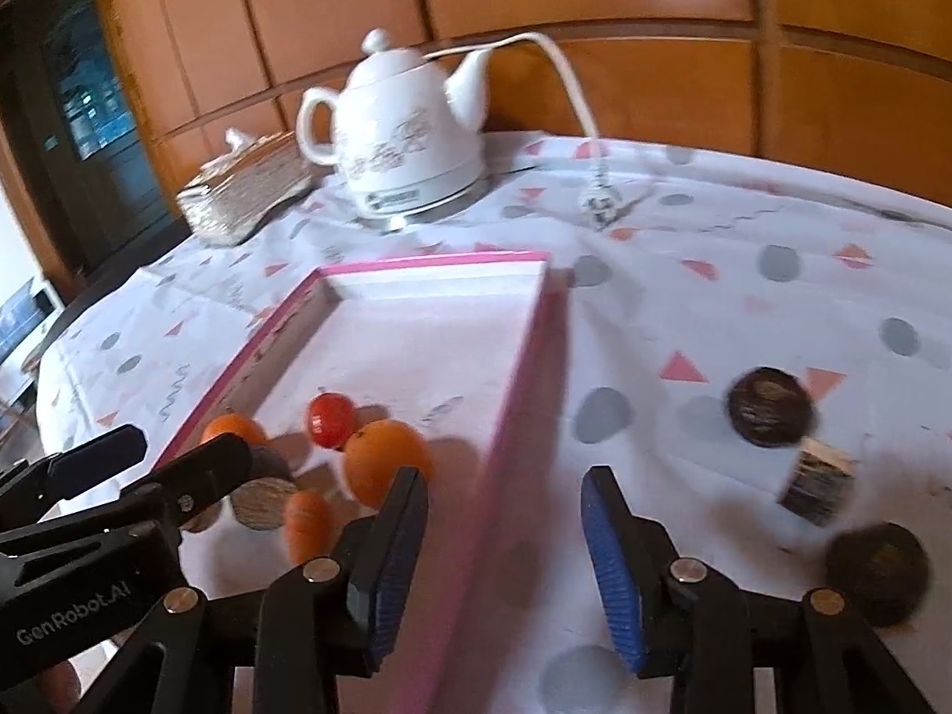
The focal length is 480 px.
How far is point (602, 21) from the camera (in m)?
0.40
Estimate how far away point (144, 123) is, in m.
1.83
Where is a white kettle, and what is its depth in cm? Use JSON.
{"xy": [406, 147], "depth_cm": 41.0}
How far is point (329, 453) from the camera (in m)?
0.24
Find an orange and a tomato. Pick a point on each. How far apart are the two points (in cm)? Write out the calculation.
Orange: at (376, 451), depth ≈ 19.2 cm
Tomato: at (328, 416), depth ≈ 23.3 cm
Gap in the image plane ≈ 3.8 cm
Depth gap = 23.3 - 19.2 = 4.1 cm
Total distance = sqrt(gap in the image plane^2 + depth gap^2) = sqrt(3.8^2 + 4.1^2) = 5.6 cm
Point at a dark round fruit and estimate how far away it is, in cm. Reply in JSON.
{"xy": [768, 405], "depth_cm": 19.6}
